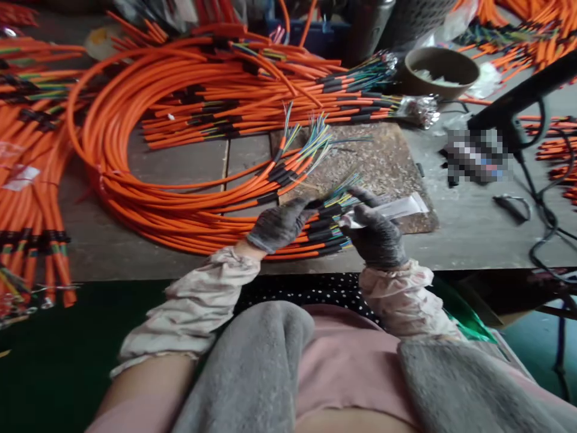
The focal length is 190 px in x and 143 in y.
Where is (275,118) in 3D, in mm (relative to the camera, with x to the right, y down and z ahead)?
(-32, -344, 503)

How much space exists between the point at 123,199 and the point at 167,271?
0.766ft

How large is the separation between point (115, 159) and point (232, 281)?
47.5 centimetres

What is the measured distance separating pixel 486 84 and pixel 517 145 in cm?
32.6

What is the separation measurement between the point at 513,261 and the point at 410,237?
0.27 meters

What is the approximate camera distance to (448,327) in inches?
11.11

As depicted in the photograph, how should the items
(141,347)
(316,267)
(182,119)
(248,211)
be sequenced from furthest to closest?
(182,119)
(248,211)
(316,267)
(141,347)

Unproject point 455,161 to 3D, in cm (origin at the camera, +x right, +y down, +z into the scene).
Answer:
(47.0, -20.5, 51.7)

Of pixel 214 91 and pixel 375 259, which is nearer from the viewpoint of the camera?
pixel 375 259

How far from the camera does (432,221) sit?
0.44 m

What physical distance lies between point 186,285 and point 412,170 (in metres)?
0.59

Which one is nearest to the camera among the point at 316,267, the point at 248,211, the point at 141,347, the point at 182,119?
the point at 141,347

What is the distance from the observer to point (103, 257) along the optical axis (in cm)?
40.6

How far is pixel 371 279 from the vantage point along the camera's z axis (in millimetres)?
299

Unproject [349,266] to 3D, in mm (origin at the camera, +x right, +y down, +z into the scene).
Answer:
(139, 148, 416)

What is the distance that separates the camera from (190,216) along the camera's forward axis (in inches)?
16.89

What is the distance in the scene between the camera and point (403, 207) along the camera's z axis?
0.800ft

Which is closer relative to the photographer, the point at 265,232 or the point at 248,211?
the point at 265,232

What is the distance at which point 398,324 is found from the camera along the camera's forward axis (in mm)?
297

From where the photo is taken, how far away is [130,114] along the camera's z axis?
45.8 centimetres

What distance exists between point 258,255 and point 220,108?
49.7 cm

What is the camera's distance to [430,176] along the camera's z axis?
0.50m

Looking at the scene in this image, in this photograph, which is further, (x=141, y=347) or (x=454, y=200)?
(x=454, y=200)
